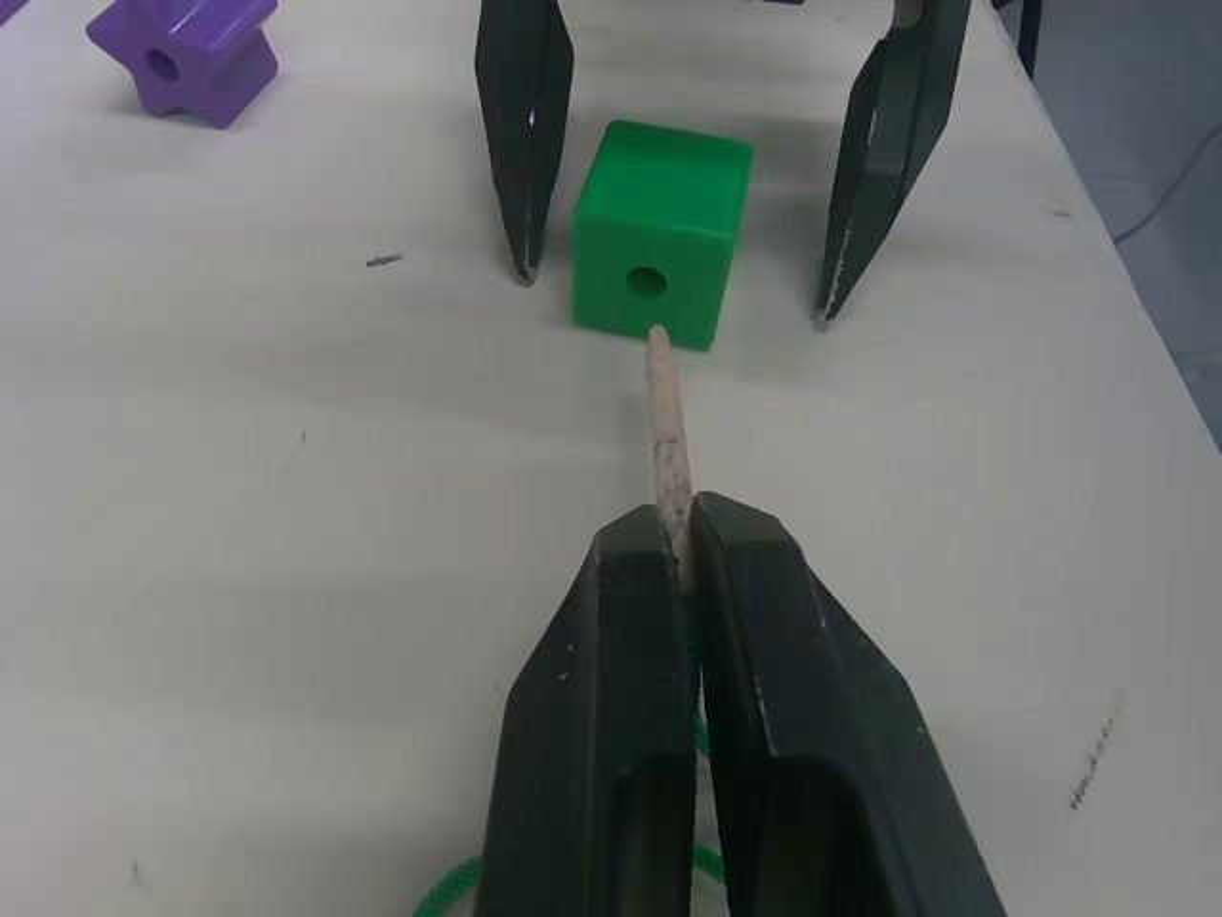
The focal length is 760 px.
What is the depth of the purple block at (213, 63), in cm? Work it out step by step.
Real span ≈ 3.5 cm
Opposite edges: (121, 63), (275, 63)
Span in pixels = 275 - 121 = 154 px
Depth = focal length · real span / span in pixels = 760 · 3.5 / 154 = 17.3 cm
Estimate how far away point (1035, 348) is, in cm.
15.1
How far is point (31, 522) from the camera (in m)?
0.119
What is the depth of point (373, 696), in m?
0.105
